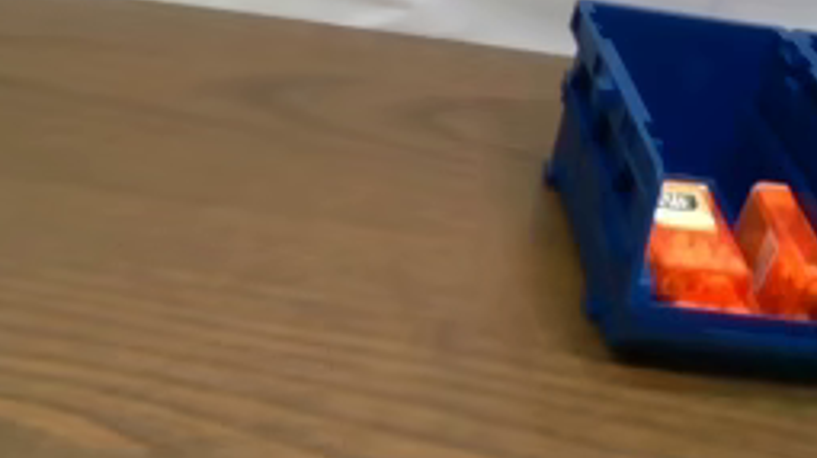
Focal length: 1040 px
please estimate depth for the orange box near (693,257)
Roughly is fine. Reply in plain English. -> The distance between the lens and the orange box near (693,257) is 15 inches.
